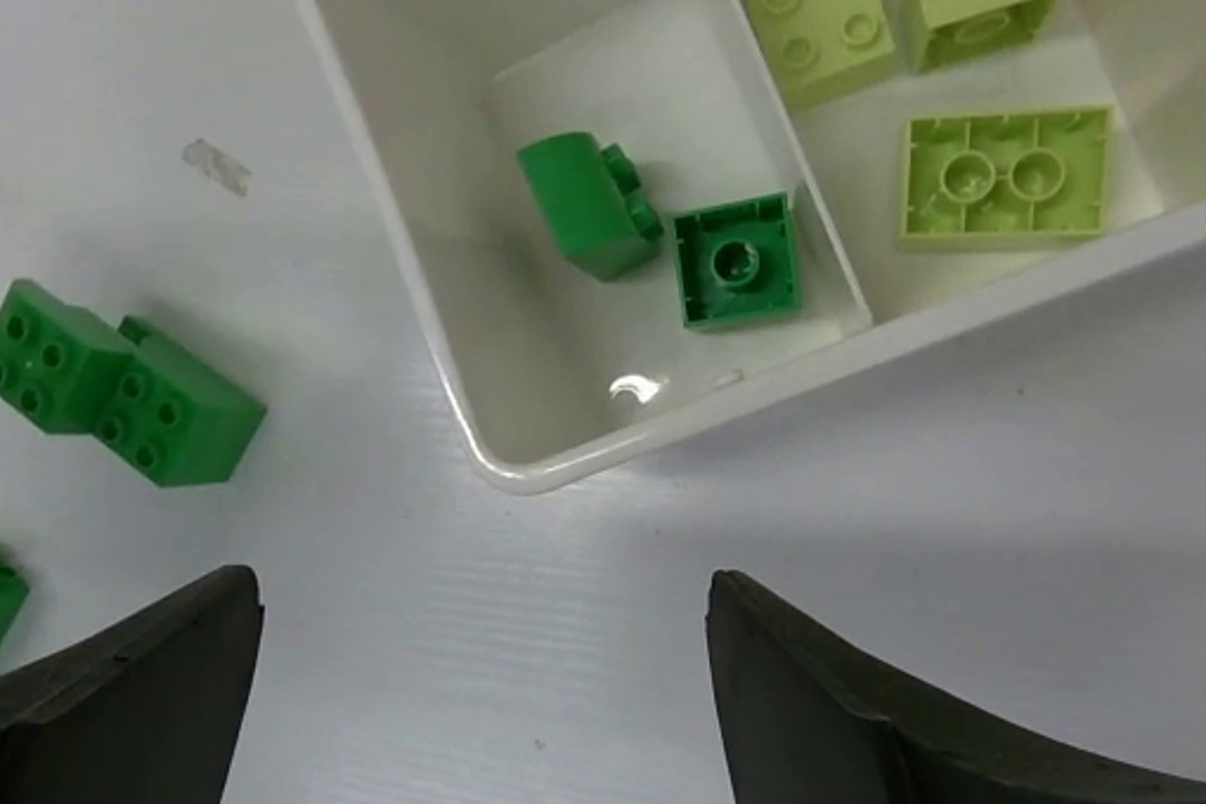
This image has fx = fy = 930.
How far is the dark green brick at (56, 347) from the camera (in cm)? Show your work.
Real span ≈ 3.7 cm
Opposite edges: (24, 412), (77, 309)
Span in pixels = √((77 − 24)² + (412 − 309)²) = 116 px
Depth = focal length × real span ÷ span in pixels = 930 × 3.7 ÷ 116 = 29.7 cm
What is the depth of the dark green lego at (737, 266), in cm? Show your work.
Real span ≈ 3.2 cm
Opposite edges: (729, 206), (746, 321)
Span in pixels = √((746 − 729)² + (321 − 206)²) = 116 px
Depth = focal length × real span ÷ span in pixels = 930 × 3.2 ÷ 116 = 25.7 cm
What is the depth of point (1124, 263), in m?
0.17
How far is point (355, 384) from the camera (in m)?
0.32
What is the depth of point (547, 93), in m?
0.29
